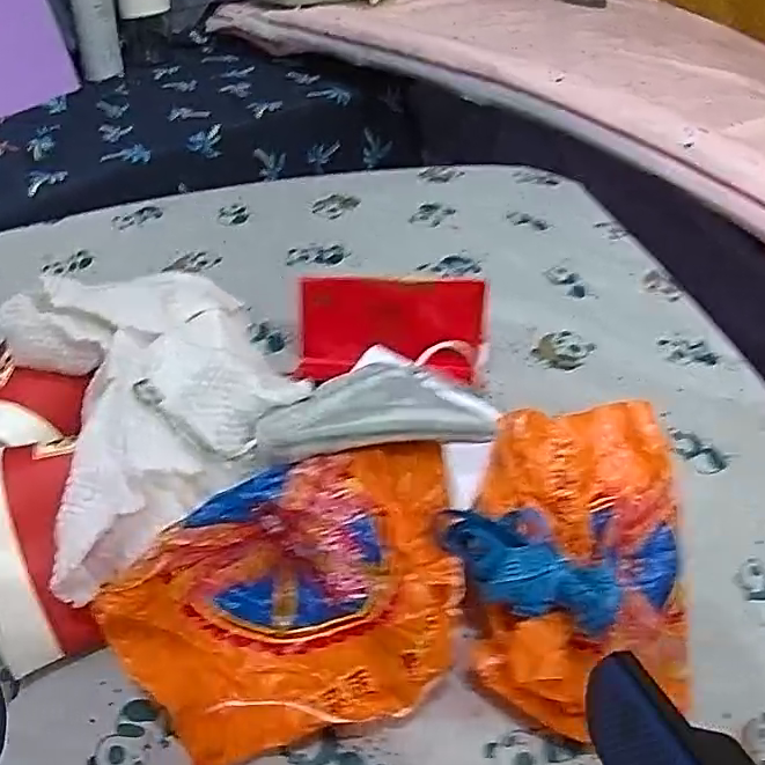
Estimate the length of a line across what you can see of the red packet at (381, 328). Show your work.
True size ≈ 9.3 cm
Edge pixels: (297, 325), (486, 333)
Size in pixels = √((486 − 297)² + (333 − 325)²) = 189 px
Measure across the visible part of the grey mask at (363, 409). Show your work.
True size ≈ 9.2 cm
Edge pixels: (257, 421), (475, 397)
Size in pixels = √((475 − 257)² + (421 − 397)²) = 219 px
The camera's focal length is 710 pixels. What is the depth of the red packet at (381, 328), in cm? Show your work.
Distance from the camera = focal length × true size / size in pixels = 710 × 9.3 / 189 = 34.9 cm
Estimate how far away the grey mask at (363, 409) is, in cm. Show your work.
Distance from the camera = focal length × true size / size in pixels = 710 × 9.2 / 219 = 29.8 cm
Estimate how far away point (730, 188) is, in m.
0.445
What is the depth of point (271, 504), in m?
0.211
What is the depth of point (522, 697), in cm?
21.5
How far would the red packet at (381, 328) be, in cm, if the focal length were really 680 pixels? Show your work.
Distance from the camera = focal length × true size / size in pixels = 680 × 9.3 / 189 = 33.5 cm
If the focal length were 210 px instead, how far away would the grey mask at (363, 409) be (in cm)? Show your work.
Distance from the camera = focal length × true size / size in pixels = 210 × 9.2 / 219 = 8.8 cm
